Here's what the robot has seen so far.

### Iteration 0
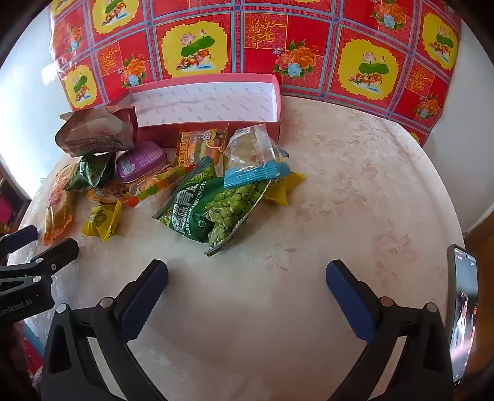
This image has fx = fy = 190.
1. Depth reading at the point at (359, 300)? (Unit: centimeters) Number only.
6.6
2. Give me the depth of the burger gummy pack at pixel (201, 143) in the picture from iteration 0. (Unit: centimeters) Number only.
14.8

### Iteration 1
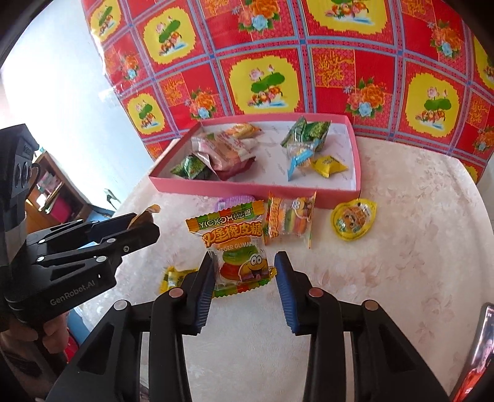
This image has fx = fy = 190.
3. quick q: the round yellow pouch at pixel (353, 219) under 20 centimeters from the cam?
Yes
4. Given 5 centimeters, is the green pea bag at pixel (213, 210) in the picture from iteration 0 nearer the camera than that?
No
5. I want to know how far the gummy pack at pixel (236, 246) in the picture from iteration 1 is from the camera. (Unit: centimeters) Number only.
11.5
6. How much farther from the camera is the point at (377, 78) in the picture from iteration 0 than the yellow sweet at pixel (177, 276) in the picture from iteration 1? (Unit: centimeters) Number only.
5.6
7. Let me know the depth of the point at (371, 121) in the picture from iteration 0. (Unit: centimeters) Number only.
24.3
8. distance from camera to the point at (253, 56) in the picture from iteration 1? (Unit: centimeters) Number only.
22.7
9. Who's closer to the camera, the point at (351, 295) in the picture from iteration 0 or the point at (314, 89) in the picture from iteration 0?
point at (351, 295) in the picture from iteration 0
